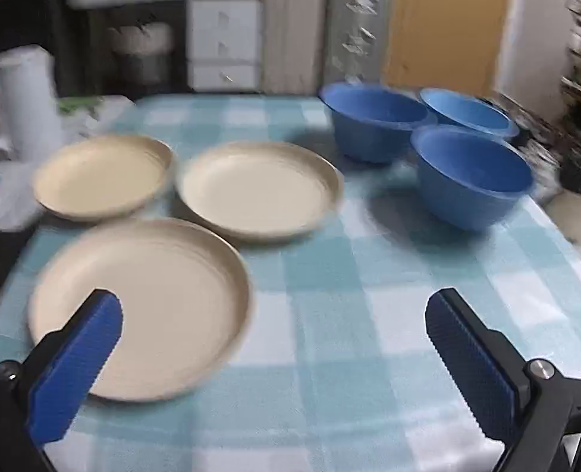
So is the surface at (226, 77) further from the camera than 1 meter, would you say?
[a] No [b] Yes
b
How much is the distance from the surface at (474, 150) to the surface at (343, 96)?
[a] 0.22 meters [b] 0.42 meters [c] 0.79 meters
a
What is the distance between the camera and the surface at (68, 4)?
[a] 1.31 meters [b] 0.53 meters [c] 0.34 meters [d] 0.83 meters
a
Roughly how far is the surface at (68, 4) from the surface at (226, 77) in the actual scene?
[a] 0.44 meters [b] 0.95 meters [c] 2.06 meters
b
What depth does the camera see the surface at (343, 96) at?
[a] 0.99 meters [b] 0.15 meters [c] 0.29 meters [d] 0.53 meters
d
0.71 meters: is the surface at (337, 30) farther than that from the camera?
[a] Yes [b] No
a
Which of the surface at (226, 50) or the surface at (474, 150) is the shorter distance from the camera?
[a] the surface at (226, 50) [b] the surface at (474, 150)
b
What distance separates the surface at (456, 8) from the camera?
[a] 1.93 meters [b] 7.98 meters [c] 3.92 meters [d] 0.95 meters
a
